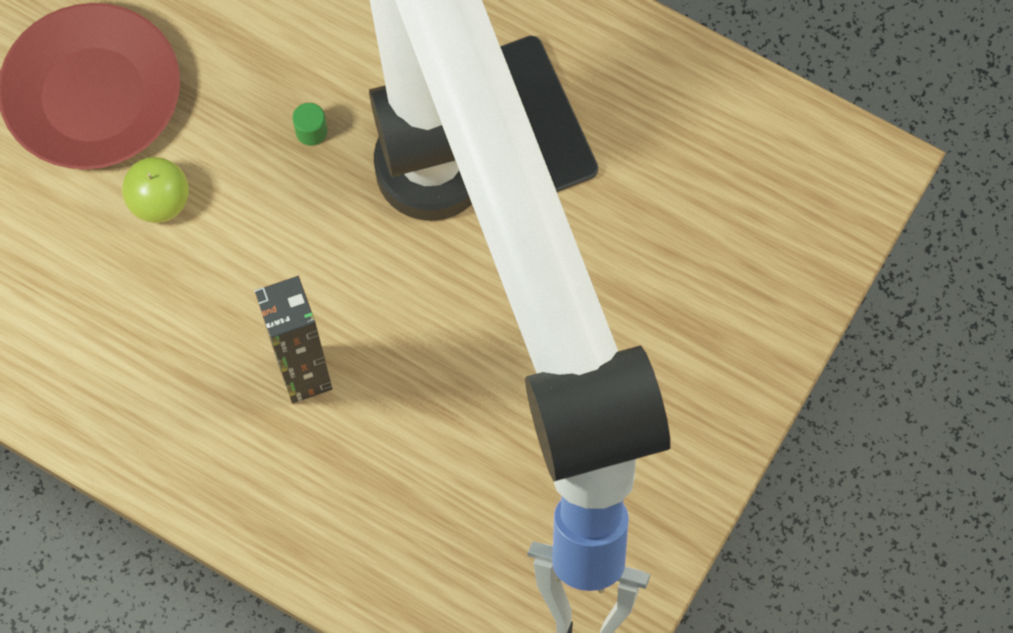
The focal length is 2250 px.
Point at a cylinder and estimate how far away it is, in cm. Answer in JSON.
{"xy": [309, 123], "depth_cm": 205.6}
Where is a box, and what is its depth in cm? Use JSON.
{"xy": [294, 339], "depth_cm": 184.9}
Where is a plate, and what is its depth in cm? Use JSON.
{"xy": [89, 85], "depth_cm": 210.1}
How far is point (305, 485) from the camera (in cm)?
198.2
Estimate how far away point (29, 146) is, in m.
2.060
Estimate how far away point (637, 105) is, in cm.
209.9
